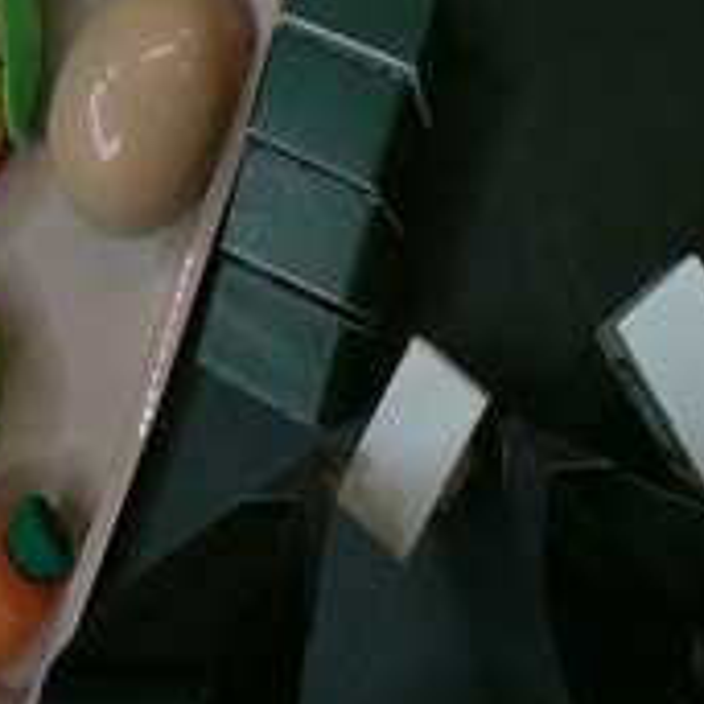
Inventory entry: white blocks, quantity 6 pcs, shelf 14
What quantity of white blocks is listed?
The listed quantity is 6 pcs.
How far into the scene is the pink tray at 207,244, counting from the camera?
19.0 cm.
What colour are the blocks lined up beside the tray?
They are dark green.
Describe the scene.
A black gripper is positioned around a small white block on a dark surface. To the left is a pale tray holding an egg and other colourful items, with a row of dark green blocks along its edge. Another white block is partly visible on the right.
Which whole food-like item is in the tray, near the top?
Egg
